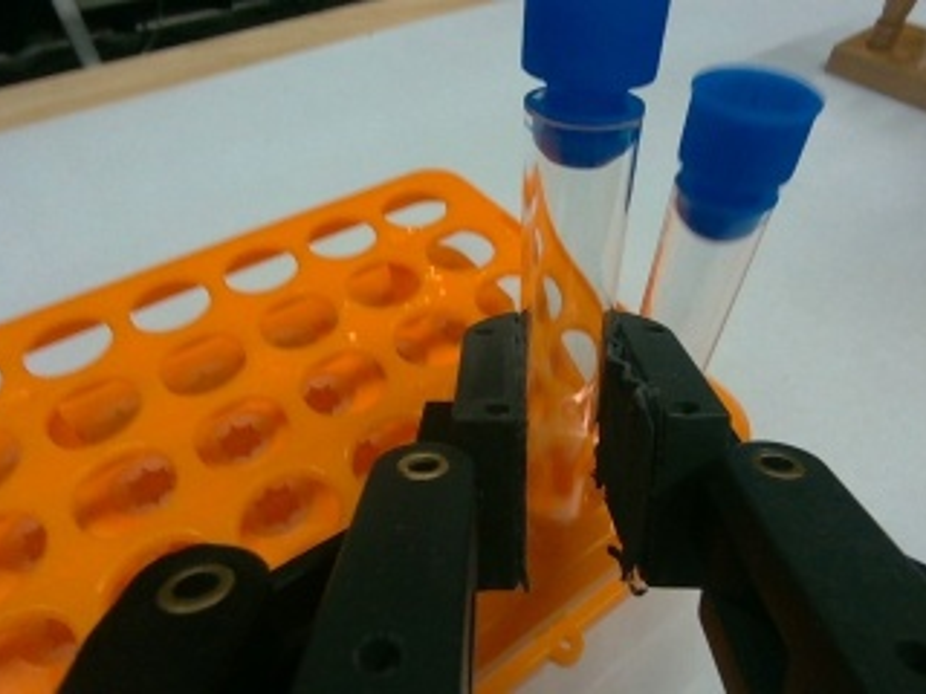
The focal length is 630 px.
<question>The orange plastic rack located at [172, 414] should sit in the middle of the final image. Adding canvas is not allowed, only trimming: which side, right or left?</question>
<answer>Right.</answer>
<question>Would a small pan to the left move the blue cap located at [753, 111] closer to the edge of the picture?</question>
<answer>Yes.</answer>
